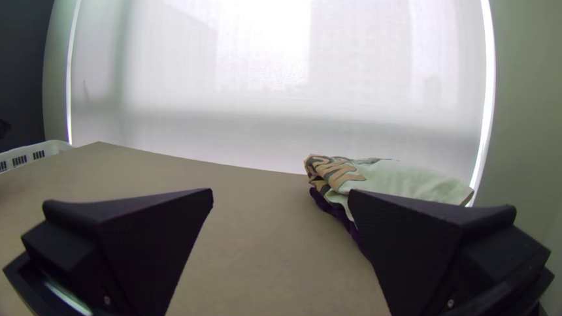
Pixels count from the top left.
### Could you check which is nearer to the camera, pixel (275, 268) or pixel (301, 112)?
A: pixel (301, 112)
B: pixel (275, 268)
B: pixel (275, 268)

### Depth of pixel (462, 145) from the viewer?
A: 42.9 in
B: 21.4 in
B: 21.4 in

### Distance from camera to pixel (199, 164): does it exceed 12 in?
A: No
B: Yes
B: Yes

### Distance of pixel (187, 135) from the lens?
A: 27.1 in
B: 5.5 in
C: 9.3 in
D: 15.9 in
A: 27.1 in

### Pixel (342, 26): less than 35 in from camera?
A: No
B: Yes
B: Yes

